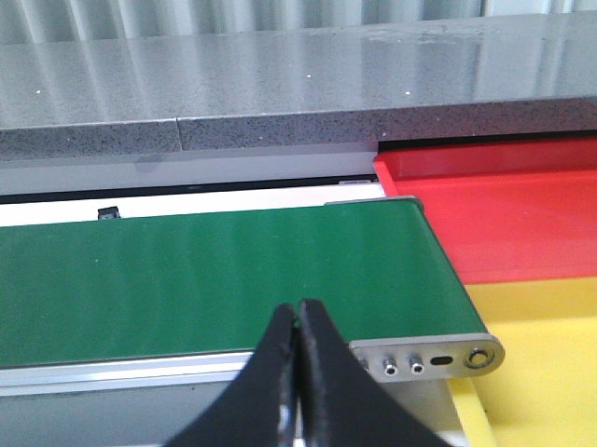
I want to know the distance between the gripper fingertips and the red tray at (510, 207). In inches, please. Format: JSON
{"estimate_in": 16.8}
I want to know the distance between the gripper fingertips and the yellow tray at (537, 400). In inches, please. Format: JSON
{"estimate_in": 9.1}
